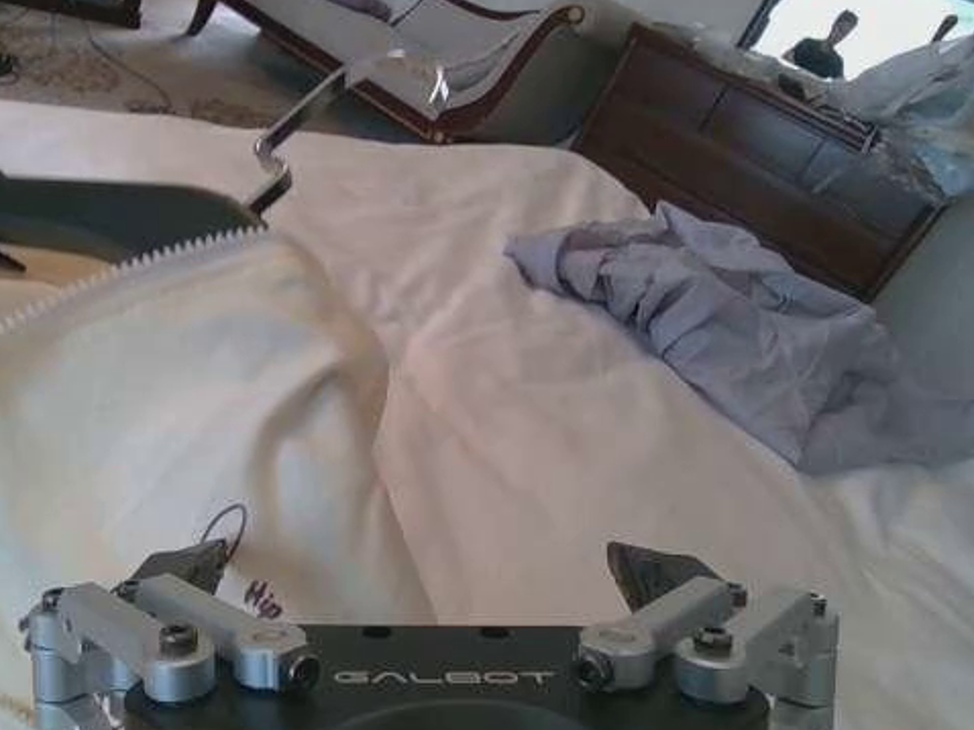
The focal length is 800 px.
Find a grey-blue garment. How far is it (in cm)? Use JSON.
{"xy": [787, 355], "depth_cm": 84.4}
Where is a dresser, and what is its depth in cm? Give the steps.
Pixel: (701, 137)
Endpoints: (601, 95), (919, 238)
Span in pixels = √((919 - 601)² + (238 - 95)²) = 349 px
Real span ≈ 112.2 cm
Depth = focal length · real span / span in pixels = 800 · 112.2 / 349 = 257.2 cm
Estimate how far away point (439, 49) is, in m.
3.562
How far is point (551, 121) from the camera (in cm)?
322.1
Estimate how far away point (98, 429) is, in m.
0.237
